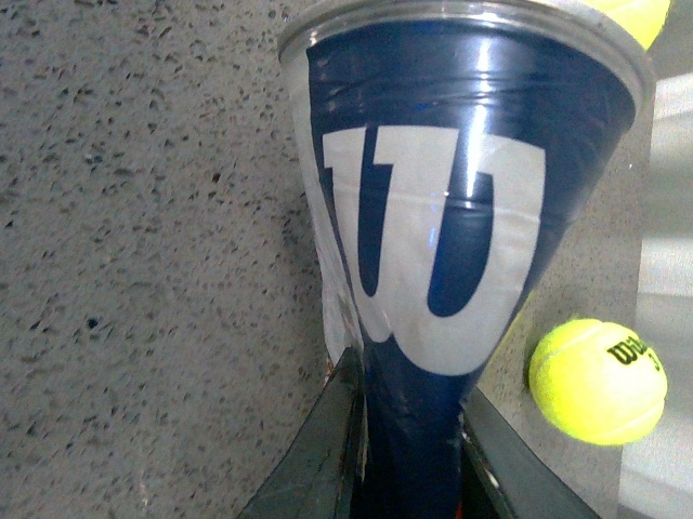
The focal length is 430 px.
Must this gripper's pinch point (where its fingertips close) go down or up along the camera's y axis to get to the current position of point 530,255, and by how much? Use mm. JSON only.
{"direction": "up", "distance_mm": 24}

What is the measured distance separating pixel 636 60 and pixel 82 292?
5.05 inches

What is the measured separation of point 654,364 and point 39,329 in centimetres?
26.9

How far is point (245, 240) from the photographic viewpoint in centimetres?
14.2

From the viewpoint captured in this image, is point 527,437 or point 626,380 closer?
point 626,380

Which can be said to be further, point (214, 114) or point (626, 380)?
point (626, 380)

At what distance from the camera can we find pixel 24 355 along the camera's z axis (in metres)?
0.104

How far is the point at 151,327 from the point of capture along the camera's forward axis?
0.123 meters

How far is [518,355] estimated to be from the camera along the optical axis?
0.255 m

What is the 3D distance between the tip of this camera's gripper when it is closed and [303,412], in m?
0.069

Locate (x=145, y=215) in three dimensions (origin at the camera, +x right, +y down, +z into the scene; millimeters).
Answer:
(-57, -14, 122)

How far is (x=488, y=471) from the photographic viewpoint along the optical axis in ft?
0.204

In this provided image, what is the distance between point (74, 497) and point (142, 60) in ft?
0.391

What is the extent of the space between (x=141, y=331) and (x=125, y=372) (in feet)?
0.039

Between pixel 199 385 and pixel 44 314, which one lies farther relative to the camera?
pixel 199 385

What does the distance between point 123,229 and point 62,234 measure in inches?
0.57

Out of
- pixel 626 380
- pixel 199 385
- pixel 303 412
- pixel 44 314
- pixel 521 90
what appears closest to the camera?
pixel 521 90

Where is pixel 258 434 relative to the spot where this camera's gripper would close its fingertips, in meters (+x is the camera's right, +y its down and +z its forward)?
(-0.038, 0.035, 0.045)

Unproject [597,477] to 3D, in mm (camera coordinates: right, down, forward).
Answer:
(207, 176, 353)

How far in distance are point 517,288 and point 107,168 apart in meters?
0.107

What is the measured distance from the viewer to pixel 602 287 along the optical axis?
33.4cm

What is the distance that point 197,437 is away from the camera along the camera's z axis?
132 mm

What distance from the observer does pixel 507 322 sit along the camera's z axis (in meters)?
0.068

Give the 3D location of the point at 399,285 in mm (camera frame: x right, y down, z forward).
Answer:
(8, 3, 65)

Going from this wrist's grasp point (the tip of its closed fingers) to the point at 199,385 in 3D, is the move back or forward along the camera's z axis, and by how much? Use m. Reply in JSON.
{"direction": "forward", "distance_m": 0.032}

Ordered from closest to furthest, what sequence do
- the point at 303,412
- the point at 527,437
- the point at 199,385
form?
the point at 199,385
the point at 303,412
the point at 527,437

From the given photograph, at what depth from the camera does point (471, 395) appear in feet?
0.246
